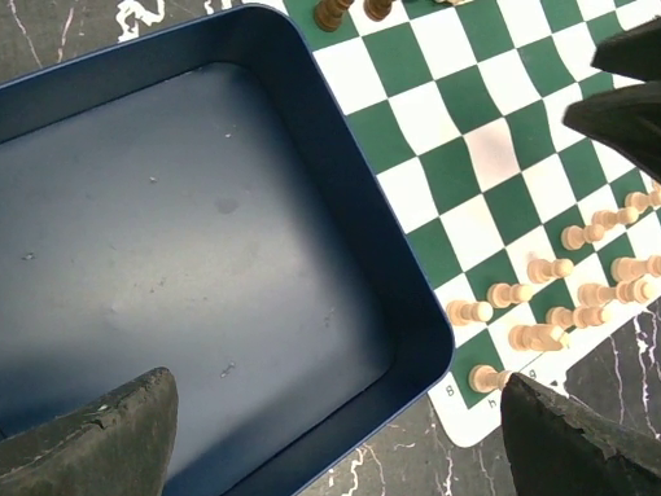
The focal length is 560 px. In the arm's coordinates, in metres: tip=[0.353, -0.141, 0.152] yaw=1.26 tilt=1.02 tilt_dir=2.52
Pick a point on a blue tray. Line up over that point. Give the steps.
Blue tray: at (117, 220)
Where the gripper would land: (213, 370)
Error right in the picture ≈ -0.046 m
Error up in the picture ≈ 0.068 m
Picture right, in the arm's axes = (cos(yaw), sin(yaw)) = (cos(1.26), sin(1.26)) = (0.306, 0.952)
Picture up, in the arm's axes = (-sin(yaw), cos(yaw)) = (-0.952, 0.306)
Move = error right × picture right + error up × picture up = -0.046 × (0.306, 0.952) + 0.068 × (-0.952, 0.306) = (-0.079, -0.023) m
New position = tip + move = (0.353, -0.141) + (-0.079, -0.023) = (0.274, -0.164) m
Length of the move = √((-0.079)² + (-0.023)²) = 0.082 m
Already lined up (within 0.02 m)? 0.082 ≥ 0.02, so no
